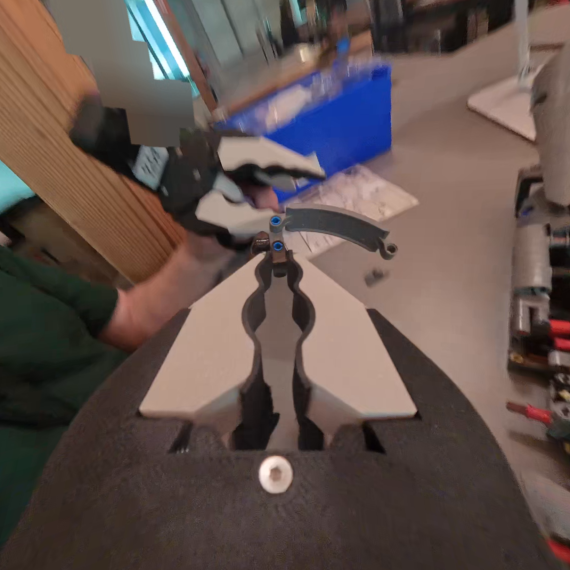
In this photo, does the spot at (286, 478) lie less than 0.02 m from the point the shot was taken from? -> no
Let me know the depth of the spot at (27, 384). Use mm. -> About 249 mm from the camera.
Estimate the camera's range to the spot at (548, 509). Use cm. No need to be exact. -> 11 cm.
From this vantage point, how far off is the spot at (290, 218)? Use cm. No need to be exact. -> Somewhere near 15 cm.
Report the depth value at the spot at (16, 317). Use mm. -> About 261 mm.
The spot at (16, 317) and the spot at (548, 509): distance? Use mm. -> The distance is about 388 mm.
